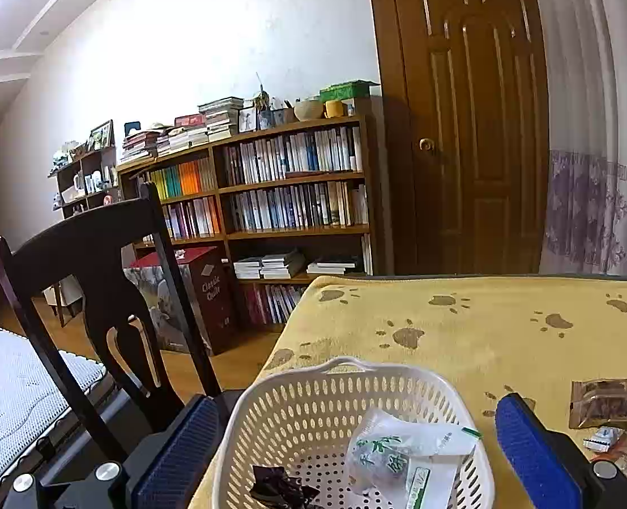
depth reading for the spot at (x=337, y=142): 5.2 feet
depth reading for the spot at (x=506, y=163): 4.9 feet
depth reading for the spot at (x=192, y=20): 5.8 feet
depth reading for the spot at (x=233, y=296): 6.5 feet
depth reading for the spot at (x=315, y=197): 5.6 feet
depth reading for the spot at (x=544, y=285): 1.6 feet
